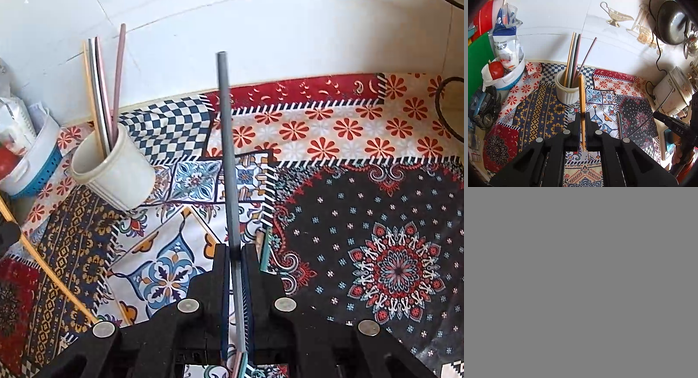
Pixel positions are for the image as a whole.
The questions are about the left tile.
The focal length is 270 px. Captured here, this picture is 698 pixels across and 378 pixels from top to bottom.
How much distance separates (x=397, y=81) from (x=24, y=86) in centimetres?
65.9

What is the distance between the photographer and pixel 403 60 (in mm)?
268

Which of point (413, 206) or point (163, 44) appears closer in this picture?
point (413, 206)

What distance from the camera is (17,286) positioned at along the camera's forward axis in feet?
1.142

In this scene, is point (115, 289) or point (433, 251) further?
point (115, 289)

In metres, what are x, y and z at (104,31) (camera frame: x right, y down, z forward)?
(-0.181, -0.223, 0.303)

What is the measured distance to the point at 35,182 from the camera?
1.365 feet

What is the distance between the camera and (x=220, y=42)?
309mm

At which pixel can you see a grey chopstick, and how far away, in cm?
(227,143), 13.9 cm

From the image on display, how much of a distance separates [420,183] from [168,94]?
378 mm

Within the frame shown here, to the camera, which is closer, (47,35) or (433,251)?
(433,251)

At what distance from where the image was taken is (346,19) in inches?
9.70

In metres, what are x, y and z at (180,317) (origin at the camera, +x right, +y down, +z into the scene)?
(-0.015, 0.038, 0.072)

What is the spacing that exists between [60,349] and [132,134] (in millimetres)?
370

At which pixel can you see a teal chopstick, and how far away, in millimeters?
(265,247), 269 millimeters

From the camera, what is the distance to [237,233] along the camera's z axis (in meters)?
0.129

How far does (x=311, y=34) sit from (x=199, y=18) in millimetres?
140

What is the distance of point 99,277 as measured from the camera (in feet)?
1.014

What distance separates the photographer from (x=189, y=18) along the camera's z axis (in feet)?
0.928
